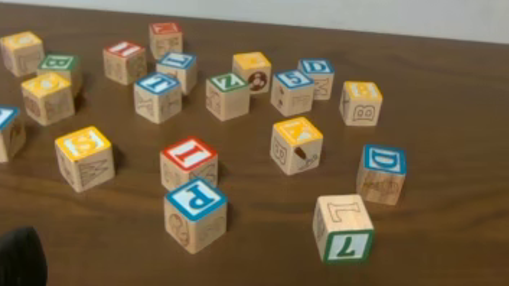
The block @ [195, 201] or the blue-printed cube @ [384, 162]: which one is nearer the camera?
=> The block
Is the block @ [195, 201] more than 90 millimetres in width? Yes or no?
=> No
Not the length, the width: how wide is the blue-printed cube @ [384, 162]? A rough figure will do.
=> 34 millimetres
